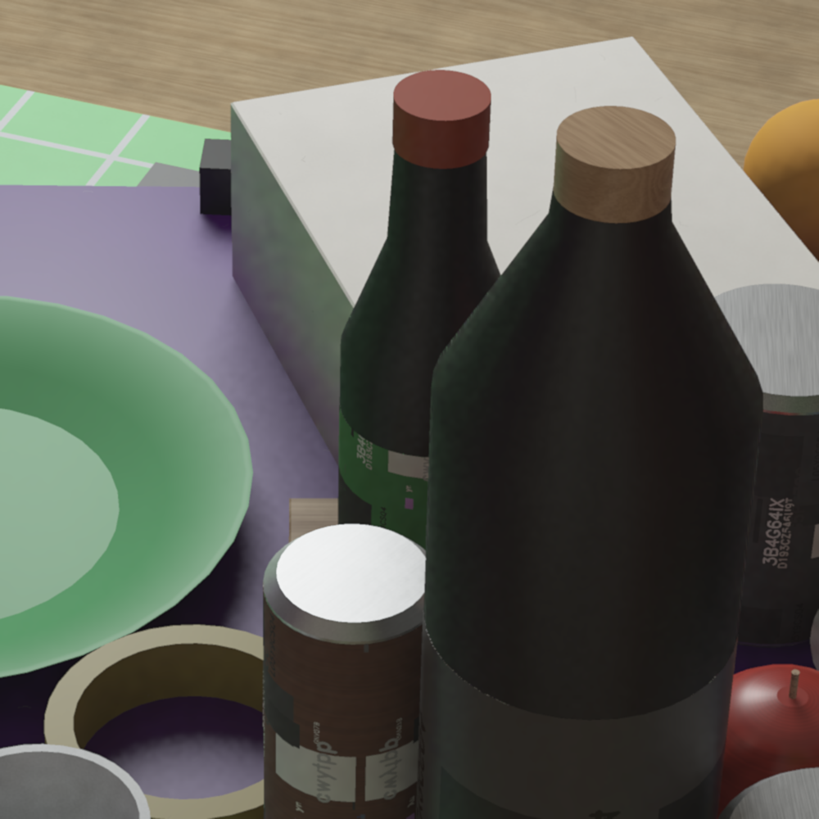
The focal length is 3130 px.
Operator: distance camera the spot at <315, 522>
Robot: 1.105 meters
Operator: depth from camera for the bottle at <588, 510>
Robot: 0.797 meters
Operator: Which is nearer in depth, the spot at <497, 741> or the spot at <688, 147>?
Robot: the spot at <497, 741>
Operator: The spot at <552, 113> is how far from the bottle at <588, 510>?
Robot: 0.453 meters
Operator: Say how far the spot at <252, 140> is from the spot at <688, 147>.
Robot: 0.168 meters
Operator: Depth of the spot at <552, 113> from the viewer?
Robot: 1.228 meters
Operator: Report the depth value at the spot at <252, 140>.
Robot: 1.208 meters
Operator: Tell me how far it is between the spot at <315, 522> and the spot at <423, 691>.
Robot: 0.230 meters
